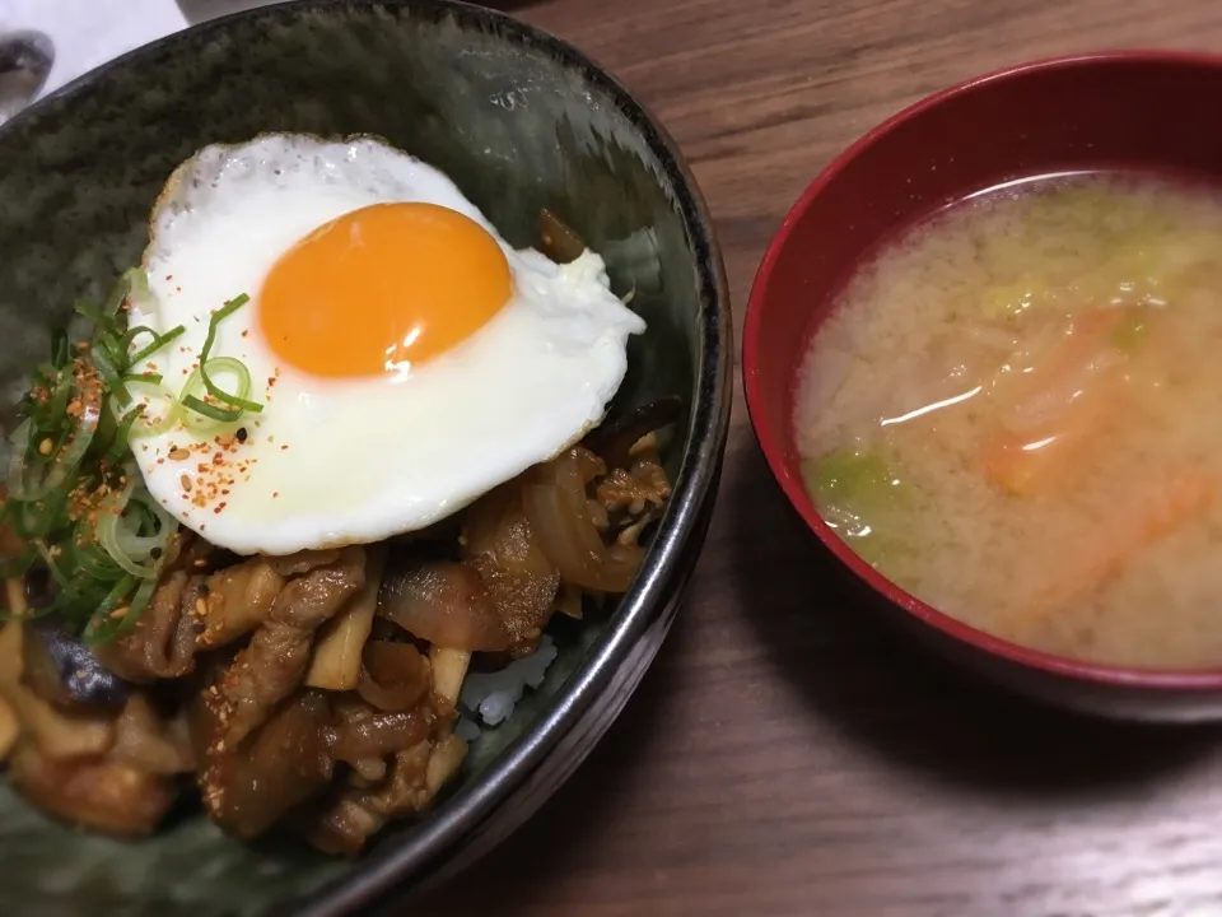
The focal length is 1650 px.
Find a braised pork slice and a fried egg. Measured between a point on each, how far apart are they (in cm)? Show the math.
Braised pork slice: pixel (285, 645), depth ≈ 28.6 cm
Fried egg: pixel (357, 344), depth ≈ 31.8 cm
Gap in the image plane ≈ 5.5 cm
Depth gap = 31.8 − 28.6 = 3.2 cm
Straight-line distance = √(gap in the image plane² + depth gap²) = √(5.5² + 3.2²) = 6.4 cm
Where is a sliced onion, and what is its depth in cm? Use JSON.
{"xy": [574, 529], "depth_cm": 29.8}
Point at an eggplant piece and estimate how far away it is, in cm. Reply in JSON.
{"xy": [68, 670], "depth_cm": 30.4}
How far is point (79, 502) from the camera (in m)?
0.313
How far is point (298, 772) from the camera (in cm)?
28.7
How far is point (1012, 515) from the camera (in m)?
0.303
